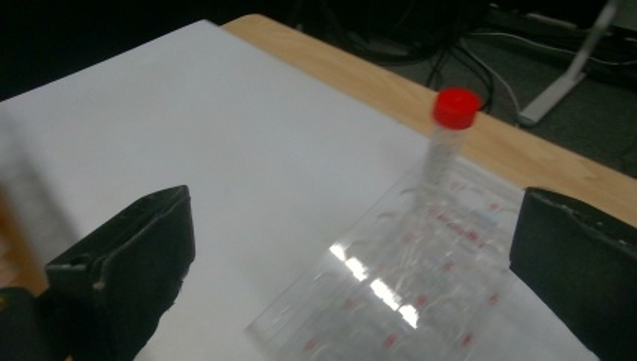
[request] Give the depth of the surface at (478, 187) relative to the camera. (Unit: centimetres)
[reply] ~19.1 cm
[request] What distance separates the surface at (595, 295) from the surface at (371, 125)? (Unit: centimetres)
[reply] ~28.8 cm
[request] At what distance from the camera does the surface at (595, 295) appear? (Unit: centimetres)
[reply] ~6.4 cm
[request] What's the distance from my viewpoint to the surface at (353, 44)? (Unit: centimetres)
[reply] ~144.7 cm
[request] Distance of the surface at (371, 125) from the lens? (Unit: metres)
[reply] ~0.341 m
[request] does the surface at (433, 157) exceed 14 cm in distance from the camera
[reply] yes
